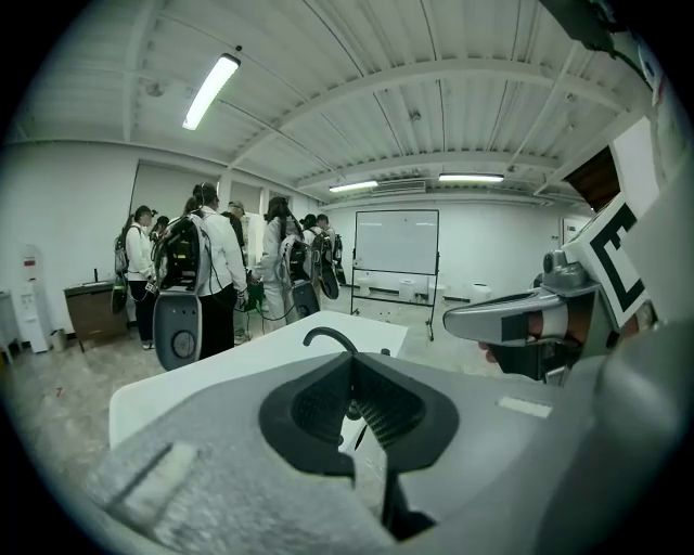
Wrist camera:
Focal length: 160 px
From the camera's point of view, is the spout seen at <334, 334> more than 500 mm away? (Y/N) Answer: N
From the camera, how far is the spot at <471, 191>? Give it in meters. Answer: 3.035 m, roughly.
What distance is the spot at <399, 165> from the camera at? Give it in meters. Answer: Depth: 2.477 m.
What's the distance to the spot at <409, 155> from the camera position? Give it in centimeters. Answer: Approximately 236.9 cm.
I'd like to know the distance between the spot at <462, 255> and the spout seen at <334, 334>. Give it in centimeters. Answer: Close to 395.0 cm.
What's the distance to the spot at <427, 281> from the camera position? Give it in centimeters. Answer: Somewhere near 357.7 cm.
